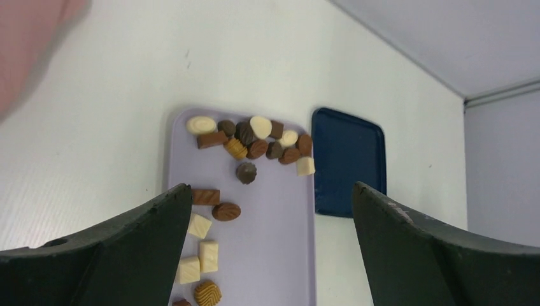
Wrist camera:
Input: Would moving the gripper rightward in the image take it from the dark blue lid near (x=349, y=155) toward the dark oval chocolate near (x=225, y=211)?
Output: no
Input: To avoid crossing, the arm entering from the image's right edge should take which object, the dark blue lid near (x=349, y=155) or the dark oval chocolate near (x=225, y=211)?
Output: the dark blue lid
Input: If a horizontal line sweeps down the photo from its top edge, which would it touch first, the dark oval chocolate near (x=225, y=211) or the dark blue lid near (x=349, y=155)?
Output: the dark blue lid
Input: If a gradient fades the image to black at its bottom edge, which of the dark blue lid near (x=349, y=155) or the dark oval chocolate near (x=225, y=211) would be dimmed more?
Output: the dark oval chocolate
